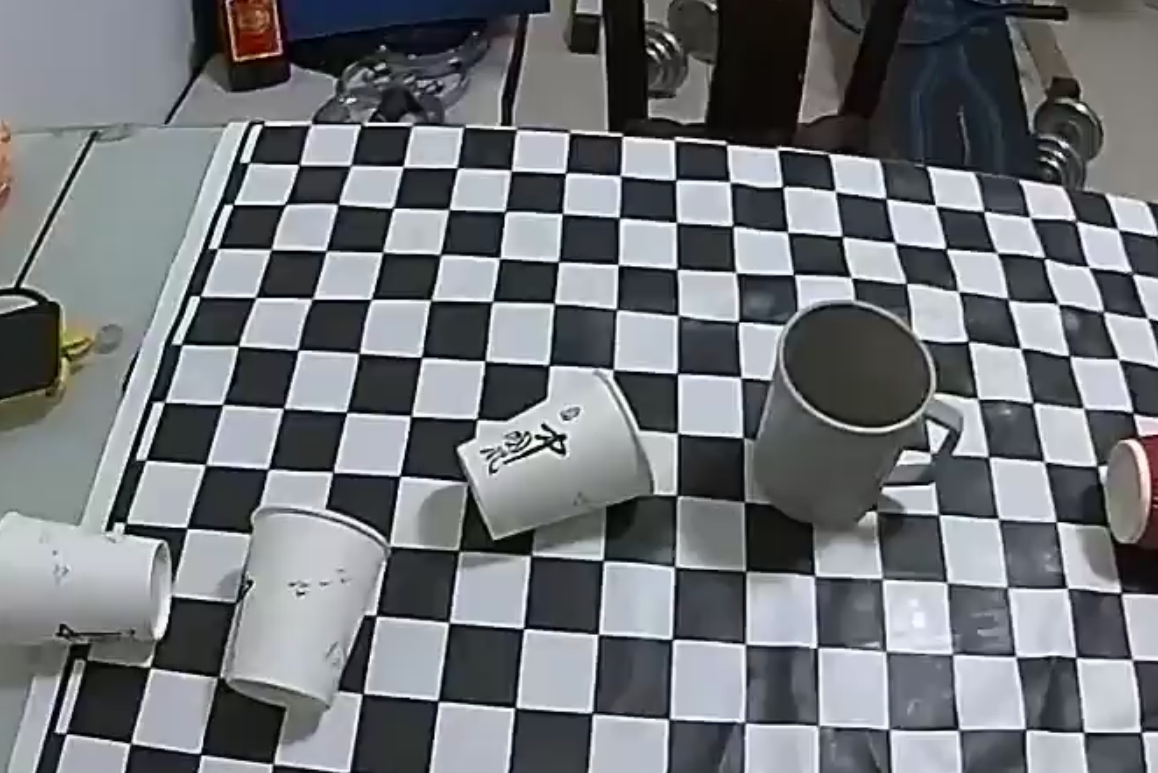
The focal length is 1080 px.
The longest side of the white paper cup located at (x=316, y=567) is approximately 0.10 meters.
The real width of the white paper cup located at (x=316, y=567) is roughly 0.06 meters.
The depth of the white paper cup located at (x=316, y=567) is 0.51 meters.
